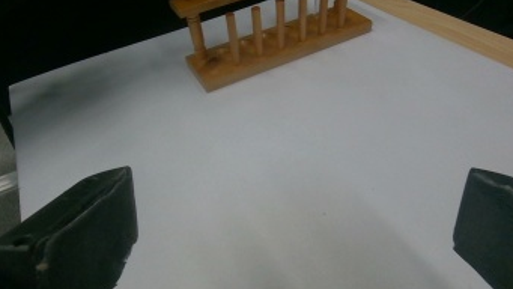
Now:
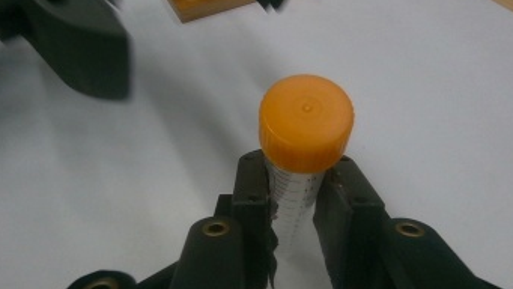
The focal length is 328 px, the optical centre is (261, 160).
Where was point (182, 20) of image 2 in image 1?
[207, 90]
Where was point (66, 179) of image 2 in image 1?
hidden
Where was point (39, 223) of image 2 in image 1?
hidden
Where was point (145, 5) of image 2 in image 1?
[174, 79]
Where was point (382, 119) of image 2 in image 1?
[387, 164]
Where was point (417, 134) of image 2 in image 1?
[420, 175]
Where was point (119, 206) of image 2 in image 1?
[161, 253]
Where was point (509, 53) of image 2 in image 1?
[497, 97]
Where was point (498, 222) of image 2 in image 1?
hidden
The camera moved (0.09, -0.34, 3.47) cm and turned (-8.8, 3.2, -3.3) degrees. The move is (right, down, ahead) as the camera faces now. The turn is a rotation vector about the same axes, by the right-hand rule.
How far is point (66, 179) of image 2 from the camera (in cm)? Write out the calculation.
Same point in image 1: hidden, so can't triangulate
Depth by eye ≈ 22.1 cm
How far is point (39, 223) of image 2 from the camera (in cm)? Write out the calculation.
Same point in image 1: hidden, so can't triangulate
Depth by eye ≈ 20.4 cm
